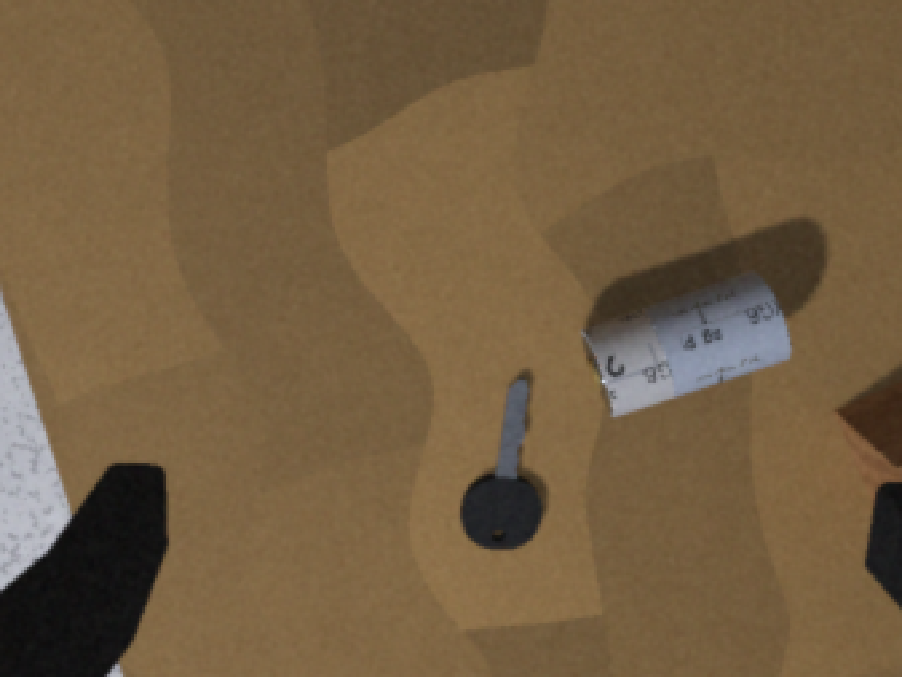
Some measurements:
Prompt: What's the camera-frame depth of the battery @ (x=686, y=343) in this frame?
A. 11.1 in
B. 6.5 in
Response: A

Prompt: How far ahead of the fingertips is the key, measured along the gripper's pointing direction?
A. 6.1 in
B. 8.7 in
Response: A

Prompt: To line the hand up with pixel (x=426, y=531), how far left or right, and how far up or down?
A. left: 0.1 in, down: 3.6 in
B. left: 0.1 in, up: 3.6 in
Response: A

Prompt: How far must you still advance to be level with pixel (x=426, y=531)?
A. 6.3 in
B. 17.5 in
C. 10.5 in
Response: A

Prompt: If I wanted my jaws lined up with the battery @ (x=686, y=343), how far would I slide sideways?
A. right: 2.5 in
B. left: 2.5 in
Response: A

